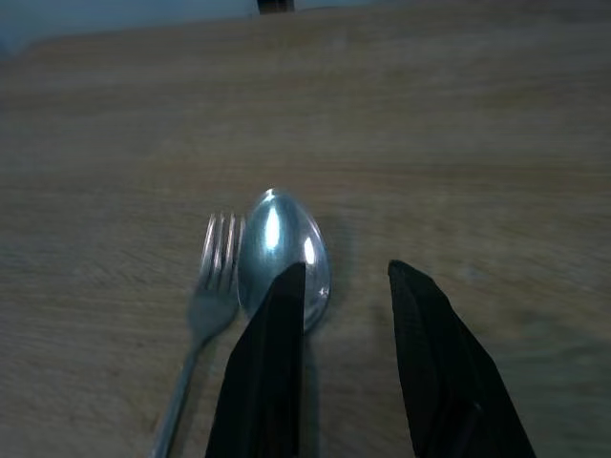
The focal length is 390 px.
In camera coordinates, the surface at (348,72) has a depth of 0.254m.
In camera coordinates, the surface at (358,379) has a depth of 0.111m.
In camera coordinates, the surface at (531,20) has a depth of 0.262m.
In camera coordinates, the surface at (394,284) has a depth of 0.097m.
